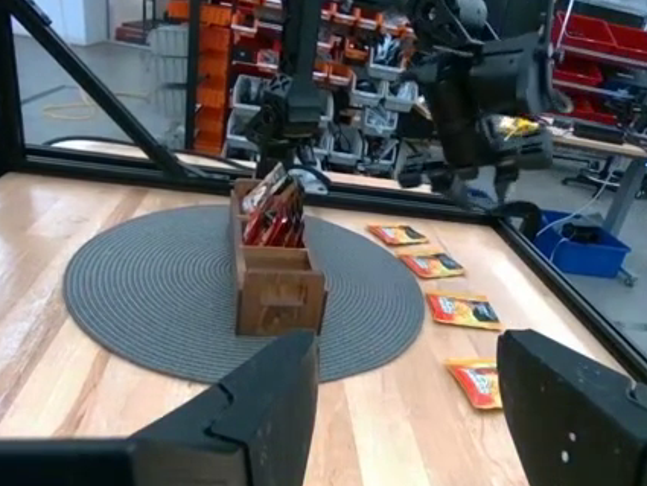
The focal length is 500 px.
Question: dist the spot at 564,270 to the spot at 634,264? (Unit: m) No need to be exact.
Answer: 0.62 meters

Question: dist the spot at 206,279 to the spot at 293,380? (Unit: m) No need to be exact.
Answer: 0.45 meters

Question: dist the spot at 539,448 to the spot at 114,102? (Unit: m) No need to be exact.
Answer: 0.71 meters

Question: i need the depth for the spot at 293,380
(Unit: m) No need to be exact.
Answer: 0.08 meters

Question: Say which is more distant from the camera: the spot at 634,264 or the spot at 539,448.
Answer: the spot at 634,264

